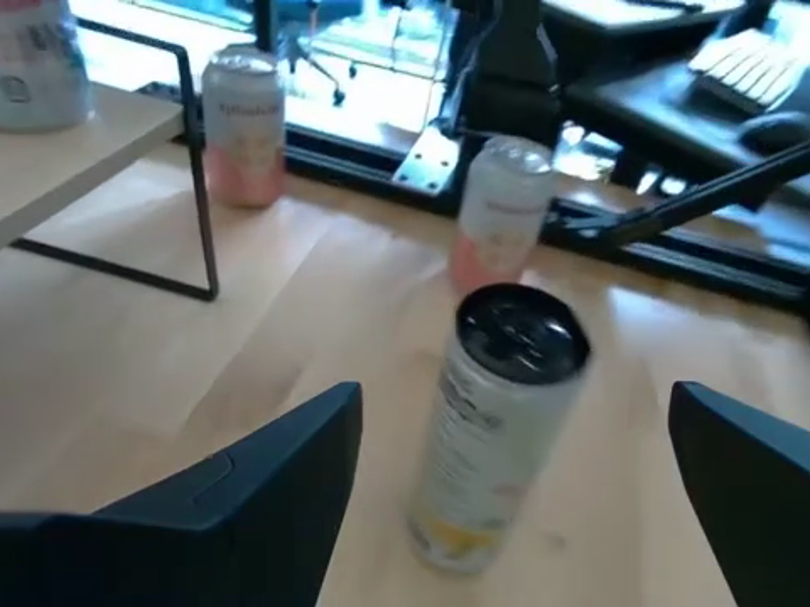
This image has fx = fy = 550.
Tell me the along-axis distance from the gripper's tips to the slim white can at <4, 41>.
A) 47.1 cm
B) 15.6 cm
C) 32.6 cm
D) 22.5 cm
B
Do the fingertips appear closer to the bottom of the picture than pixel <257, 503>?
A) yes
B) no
B
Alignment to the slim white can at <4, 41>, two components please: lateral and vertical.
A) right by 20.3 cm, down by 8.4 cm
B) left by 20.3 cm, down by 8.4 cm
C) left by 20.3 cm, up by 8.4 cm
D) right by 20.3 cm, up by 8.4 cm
C
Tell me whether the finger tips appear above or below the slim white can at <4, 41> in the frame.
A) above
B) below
B
